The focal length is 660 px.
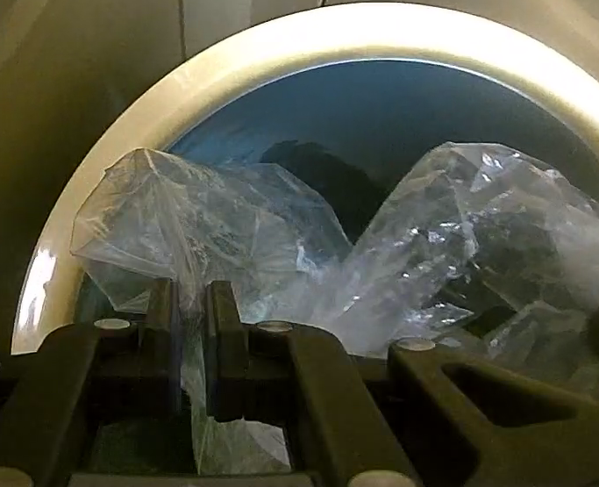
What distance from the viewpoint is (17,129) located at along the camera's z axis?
217 millimetres

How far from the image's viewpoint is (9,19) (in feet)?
0.545

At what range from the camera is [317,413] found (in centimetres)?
8.3

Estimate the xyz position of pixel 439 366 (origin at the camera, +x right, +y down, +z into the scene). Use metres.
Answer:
(0.022, 0.019, 0.097)

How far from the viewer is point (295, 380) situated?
0.322 feet

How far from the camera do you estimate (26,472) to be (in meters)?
0.062

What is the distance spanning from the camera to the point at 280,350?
111 mm

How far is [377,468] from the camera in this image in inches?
2.75

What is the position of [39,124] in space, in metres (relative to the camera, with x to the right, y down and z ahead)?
(-0.098, -0.044, 0.230)

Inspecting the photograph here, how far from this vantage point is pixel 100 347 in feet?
0.335

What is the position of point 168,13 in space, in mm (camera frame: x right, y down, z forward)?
(-56, -100, 270)

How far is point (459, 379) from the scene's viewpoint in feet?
0.316
